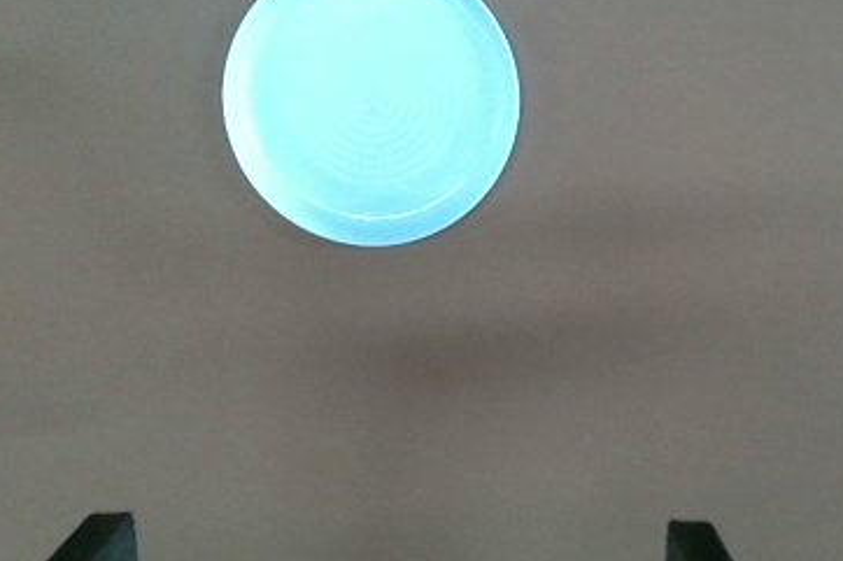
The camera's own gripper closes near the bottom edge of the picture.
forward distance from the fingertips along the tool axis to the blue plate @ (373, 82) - 424 mm
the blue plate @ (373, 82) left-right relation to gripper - left
